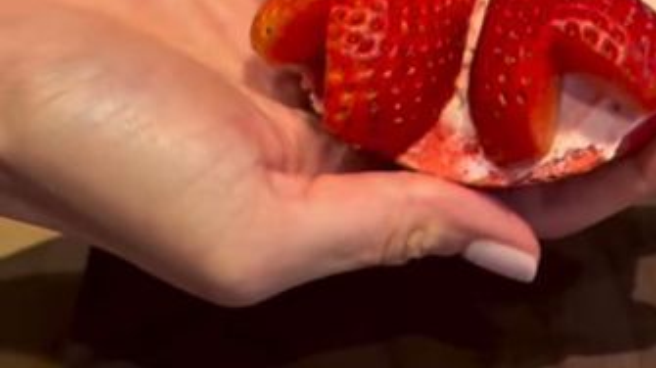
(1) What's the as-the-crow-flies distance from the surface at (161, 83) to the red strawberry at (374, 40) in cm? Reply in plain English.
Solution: Around 4.7 centimetres, point to point.
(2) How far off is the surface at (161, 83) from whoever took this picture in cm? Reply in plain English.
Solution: The camera is 51.4 centimetres from the surface at (161, 83).
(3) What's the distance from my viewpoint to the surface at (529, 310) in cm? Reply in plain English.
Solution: About 57.0 centimetres from the camera.
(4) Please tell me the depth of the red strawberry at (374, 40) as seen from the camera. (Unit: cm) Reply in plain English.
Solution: 51.5 centimetres or so.
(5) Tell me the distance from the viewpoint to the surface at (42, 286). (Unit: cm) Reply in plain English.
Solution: I'd estimate 58.7 centimetres.
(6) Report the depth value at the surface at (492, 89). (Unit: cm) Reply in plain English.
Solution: The surface at (492, 89) sits about 52.1 centimetres away.
